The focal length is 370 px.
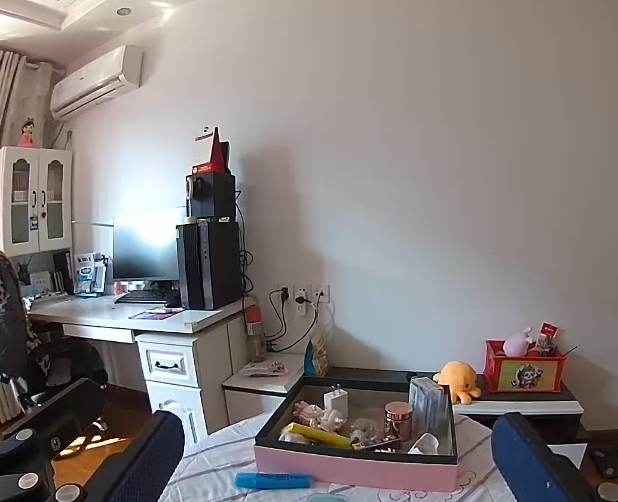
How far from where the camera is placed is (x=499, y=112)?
1441 mm

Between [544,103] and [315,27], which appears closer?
[544,103]

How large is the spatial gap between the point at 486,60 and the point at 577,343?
1407 mm

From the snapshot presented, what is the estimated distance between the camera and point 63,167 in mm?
2169

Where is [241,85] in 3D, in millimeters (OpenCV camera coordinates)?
(-366, -889, 1806)

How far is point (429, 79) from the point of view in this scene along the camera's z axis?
153.0cm

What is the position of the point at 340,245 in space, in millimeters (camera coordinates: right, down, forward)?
(141, -24, 1672)

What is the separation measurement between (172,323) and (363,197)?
96.8 centimetres

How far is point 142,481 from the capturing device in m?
0.074

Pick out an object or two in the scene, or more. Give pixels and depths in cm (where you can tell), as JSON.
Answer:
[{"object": "blue highlighter", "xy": [272, 480], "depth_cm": 42.0}, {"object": "pink-sided box", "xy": [354, 470], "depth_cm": 41.7}, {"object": "low dark cabinet", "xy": [516, 404]}]

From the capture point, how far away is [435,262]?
5.082 feet

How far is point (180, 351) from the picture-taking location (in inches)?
51.18

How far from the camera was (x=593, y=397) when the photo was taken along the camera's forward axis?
1.305 meters

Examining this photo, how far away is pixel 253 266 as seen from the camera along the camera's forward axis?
5.901ft

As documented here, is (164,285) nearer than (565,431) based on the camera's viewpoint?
No

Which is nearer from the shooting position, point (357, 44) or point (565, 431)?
point (565, 431)

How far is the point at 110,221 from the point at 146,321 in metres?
1.060

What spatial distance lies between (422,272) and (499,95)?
3.034 feet
